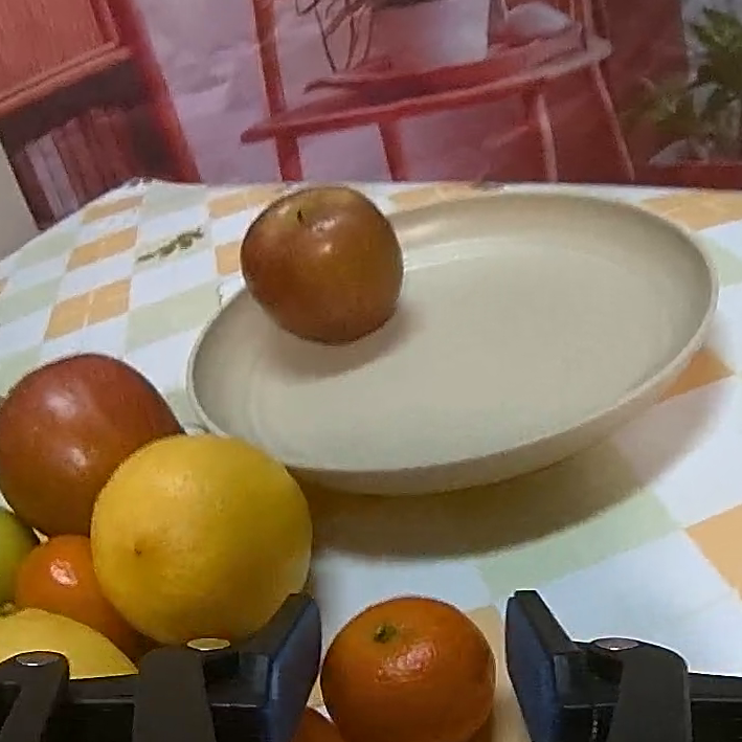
> Because of the beige plate at pixel (544, 315), which side of the frame is the safe lane, left or right?
Left.
> If the photo were a map with north at the top, would the tangerine at pixel (410, 670) be south of the brown apple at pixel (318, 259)?
Yes.
> If a cord tied at the lens exactly reached the tangerine at pixel (410, 670), would it be too short for the brown apple?
Yes.
